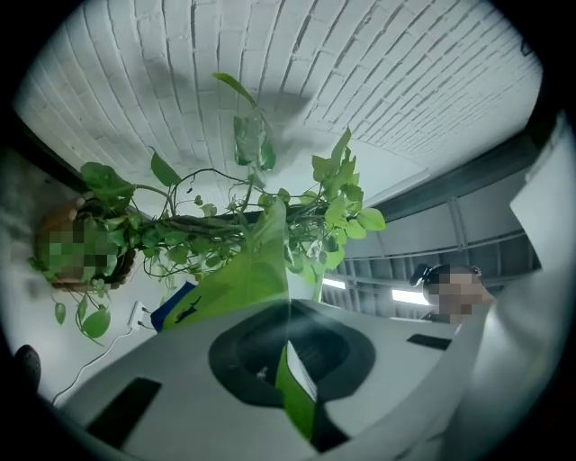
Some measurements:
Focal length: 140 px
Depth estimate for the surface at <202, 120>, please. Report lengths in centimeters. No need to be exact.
37

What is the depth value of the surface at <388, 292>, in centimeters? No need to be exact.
241

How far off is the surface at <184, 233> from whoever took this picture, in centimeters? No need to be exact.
35

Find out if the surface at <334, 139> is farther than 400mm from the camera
Yes

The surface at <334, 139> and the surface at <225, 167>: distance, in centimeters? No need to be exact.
60

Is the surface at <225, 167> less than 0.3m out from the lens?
No

